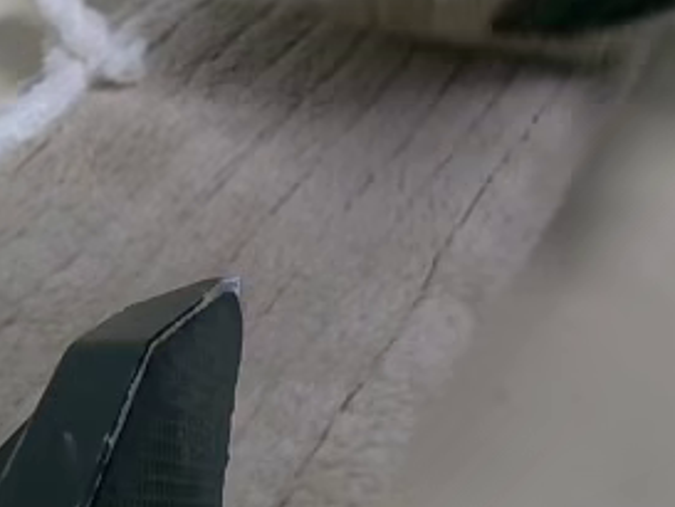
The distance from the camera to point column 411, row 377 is 0.17 m.
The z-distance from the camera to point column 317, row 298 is 0.18 m.
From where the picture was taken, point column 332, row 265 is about 0.19 m away.
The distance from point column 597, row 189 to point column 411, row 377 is 0.07 m.
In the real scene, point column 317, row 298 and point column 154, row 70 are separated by 0.07 m, point to point.
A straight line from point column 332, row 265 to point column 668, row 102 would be 0.10 m long.
